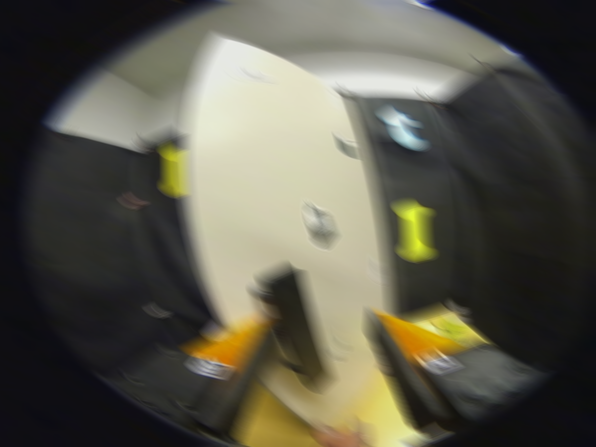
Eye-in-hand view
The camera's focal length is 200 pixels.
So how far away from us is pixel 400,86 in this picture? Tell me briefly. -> Around 98.1 centimetres.
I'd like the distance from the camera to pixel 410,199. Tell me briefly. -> About 95.1 centimetres.
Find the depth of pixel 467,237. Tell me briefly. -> 87.7 centimetres, roughly.
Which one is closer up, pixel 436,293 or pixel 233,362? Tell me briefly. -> Closer: pixel 233,362
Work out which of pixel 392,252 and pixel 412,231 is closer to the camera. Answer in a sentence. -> It's pixel 392,252.
